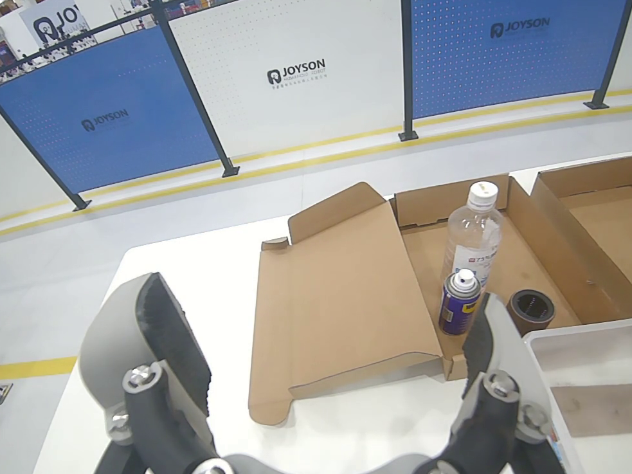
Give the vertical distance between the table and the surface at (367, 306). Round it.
Roughly 4 cm
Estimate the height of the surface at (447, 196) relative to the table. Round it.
Roughly 5 cm
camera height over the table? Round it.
Roughly 42 cm
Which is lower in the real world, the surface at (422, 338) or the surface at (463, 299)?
The surface at (422, 338)
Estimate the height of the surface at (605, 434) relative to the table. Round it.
Roughly 0 cm
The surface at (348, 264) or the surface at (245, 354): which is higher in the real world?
The surface at (348, 264)
